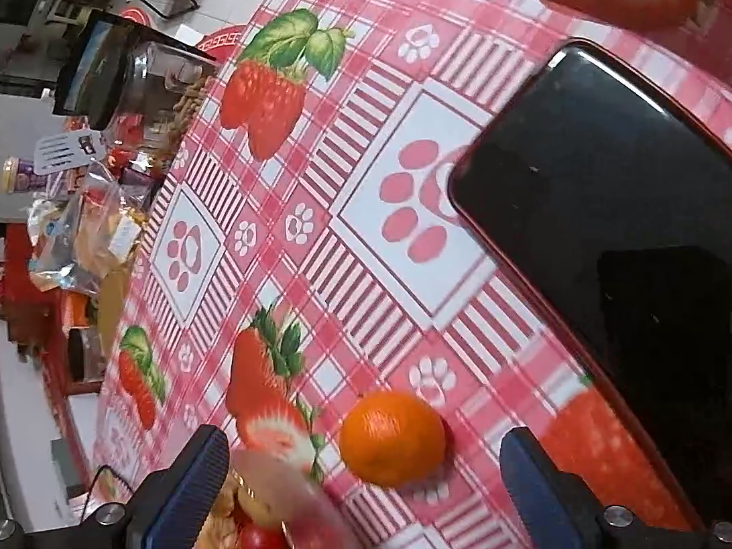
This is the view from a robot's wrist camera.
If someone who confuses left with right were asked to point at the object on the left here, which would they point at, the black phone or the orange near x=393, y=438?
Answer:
the black phone
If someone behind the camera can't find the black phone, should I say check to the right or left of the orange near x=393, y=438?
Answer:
right
